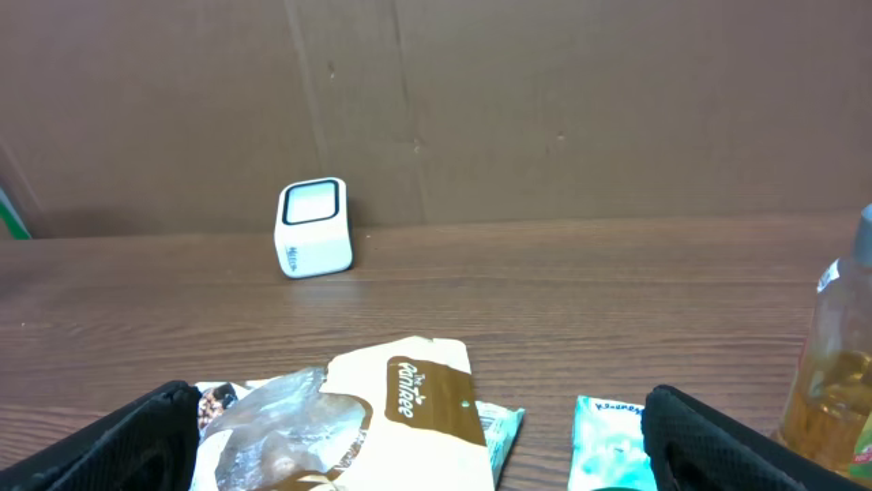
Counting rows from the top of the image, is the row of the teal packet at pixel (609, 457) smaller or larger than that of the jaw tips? Larger
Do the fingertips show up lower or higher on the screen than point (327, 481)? Higher
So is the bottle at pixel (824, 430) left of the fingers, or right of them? Right
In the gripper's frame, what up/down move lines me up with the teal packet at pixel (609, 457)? Down by 5.7 inches
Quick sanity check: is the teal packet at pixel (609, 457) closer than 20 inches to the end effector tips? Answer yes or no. Yes
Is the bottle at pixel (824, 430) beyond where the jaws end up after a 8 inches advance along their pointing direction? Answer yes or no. No
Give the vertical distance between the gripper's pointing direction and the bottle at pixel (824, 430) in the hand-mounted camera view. Down by 4.2 inches
